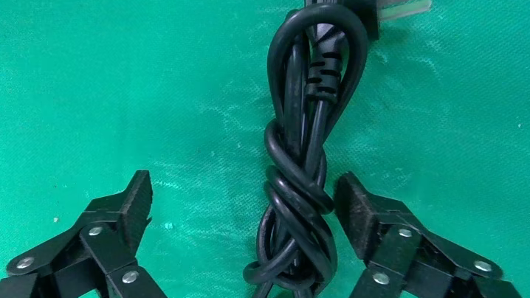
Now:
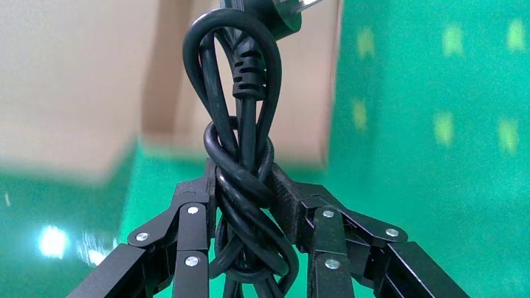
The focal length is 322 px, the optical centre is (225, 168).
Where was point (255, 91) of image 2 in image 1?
moved
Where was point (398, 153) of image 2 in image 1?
out of view
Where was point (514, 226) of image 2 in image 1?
out of view
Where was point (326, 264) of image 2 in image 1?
on the gripper
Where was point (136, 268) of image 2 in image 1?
on the gripper
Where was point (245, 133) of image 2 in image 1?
moved
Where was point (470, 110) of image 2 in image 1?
out of view
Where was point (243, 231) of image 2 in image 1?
moved
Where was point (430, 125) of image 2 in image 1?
out of view
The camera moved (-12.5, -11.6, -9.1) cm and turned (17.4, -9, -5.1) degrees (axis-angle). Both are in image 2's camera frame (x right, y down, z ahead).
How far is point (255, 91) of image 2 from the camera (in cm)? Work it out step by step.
Match in image 1: it moved, so can't triangulate
Depth ≈ 12.9 cm
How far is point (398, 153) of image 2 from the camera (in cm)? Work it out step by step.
Match in image 1: out of view, so can't triangulate
Depth ≈ 27.2 cm
